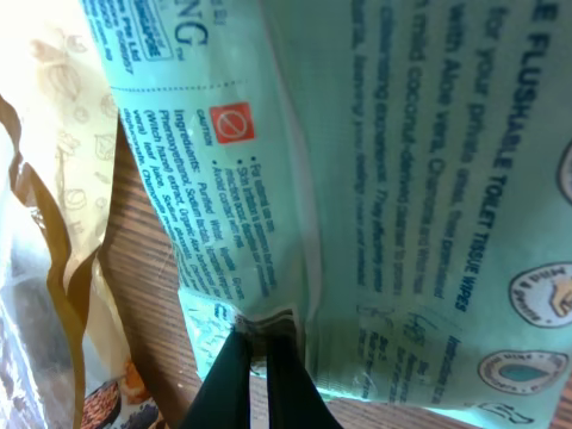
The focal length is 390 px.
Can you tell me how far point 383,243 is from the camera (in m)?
0.08

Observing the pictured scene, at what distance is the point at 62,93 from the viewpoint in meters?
0.07

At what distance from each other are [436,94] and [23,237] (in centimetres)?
8.8

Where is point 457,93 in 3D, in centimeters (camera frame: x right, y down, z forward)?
(2.7, -1.9, 6.2)

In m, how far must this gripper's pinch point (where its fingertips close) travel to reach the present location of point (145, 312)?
0.04

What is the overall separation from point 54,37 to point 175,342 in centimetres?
8.7

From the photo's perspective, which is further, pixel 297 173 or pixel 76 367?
pixel 76 367

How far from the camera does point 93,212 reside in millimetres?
85

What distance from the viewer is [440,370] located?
88 mm

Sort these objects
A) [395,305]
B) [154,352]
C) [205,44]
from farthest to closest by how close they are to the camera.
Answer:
[154,352]
[395,305]
[205,44]

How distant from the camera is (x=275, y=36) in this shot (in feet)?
0.21

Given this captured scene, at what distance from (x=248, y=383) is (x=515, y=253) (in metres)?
0.06

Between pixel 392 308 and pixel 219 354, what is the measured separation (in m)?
0.04

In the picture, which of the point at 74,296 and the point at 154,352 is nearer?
the point at 74,296

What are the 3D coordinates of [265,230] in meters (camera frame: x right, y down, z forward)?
(-0.004, 0.003, 0.078)

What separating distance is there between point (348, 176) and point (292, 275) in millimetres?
25

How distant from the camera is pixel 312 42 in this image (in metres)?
0.06

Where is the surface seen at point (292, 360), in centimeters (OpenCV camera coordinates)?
(0.1, 2.9, 7.7)

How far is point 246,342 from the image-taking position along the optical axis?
9.0cm

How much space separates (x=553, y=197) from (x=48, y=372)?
0.383ft

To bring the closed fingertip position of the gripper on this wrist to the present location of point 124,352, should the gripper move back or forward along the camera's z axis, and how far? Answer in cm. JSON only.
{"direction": "forward", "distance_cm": 1.8}

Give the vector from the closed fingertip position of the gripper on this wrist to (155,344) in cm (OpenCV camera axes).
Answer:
(-3.7, 0.7, 2.5)

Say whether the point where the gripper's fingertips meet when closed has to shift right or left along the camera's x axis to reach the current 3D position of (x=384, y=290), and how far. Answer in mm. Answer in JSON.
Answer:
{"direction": "right", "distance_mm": 25}

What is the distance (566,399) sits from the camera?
9.2cm

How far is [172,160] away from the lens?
0.235 ft

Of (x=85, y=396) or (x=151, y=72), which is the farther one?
(x=85, y=396)

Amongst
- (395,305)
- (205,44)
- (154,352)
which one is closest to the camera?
(205,44)
